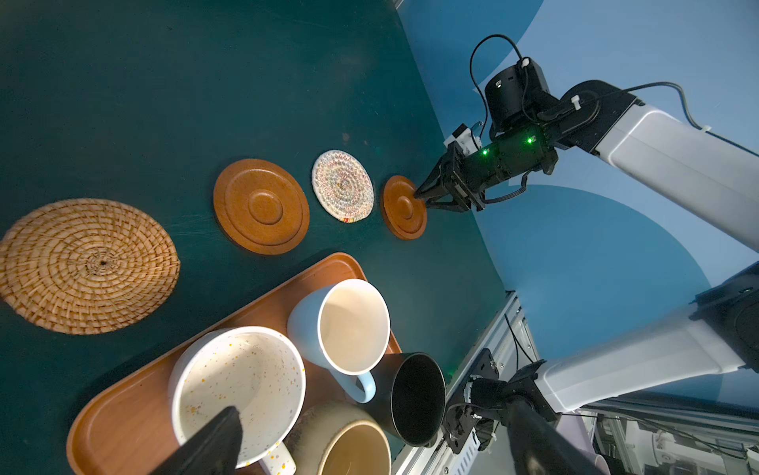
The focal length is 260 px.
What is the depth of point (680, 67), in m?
0.40
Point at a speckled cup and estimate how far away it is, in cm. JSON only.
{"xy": [241, 368], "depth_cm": 27.0}
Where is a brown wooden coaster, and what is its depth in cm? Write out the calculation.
Location: (259, 196)
Endpoints: (238, 243), (283, 170)
Size in pixels = √((283 - 238)² + (243 - 170)²) = 86 px
True size ≈ 10.2 cm
Distance from the camera = focal length · true size / size in pixels = 260 · 10.2 / 86 = 30.8 cm
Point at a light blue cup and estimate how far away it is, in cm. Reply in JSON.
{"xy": [338, 323], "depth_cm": 31.7}
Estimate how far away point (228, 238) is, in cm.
28.6
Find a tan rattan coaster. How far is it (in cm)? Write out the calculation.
Location: (88, 256)
Endpoints: (89, 198), (89, 333)
Size in pixels = 333 - 198 = 135 px
True size ≈ 10.4 cm
Distance from the camera = focal length · true size / size in pixels = 260 · 10.4 / 135 = 20.0 cm
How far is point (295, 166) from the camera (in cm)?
35.2
